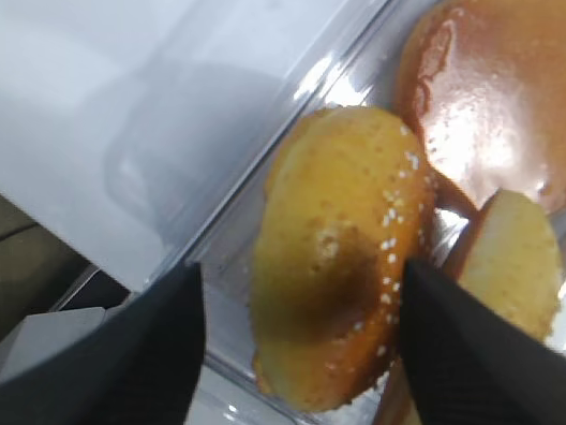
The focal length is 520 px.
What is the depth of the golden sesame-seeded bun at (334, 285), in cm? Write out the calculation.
Physical span ≈ 7.8 cm
Endpoints: (313, 410), (365, 107)
Span in pixels = √((365 - 313)² + (410 - 107)²) = 307 px
Depth = focal length × physical span / span in pixels = 520 × 7.8 / 307 = 13.2 cm
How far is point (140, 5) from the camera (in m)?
0.17
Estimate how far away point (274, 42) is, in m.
0.19
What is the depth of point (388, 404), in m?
0.15
